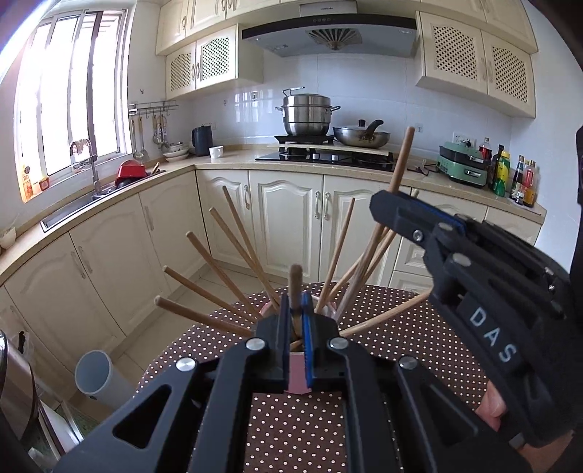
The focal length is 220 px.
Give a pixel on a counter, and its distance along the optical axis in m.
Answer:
(226,160), 1.291 m

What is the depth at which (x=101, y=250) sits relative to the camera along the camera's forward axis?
0.82 meters

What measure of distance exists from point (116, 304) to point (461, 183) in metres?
1.96

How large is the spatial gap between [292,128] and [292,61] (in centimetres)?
64.8

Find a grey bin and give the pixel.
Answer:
(97, 378)

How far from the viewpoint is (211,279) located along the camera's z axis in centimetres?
157.9

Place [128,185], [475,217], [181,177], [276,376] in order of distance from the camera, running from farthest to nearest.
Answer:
[181,177] → [128,185] → [475,217] → [276,376]

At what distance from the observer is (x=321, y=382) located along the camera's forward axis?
6.6 cm

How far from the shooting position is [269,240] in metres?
1.34

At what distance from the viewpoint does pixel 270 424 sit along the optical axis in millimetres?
219

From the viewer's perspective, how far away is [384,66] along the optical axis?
1035 mm

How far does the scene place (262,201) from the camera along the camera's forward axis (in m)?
1.22

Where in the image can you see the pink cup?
[297, 375]

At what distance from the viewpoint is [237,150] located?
5.535 feet

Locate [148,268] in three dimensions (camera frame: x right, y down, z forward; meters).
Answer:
(-0.873, 0.153, 1.146)

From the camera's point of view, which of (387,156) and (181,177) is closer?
(387,156)

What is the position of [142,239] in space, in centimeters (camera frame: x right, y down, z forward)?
(-86.3, -1.9, 107.7)

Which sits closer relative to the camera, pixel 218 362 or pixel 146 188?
pixel 218 362

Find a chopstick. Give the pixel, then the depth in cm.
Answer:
(295, 284), 11.8 cm

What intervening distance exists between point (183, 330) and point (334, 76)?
190.7 cm

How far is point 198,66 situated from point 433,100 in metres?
1.70
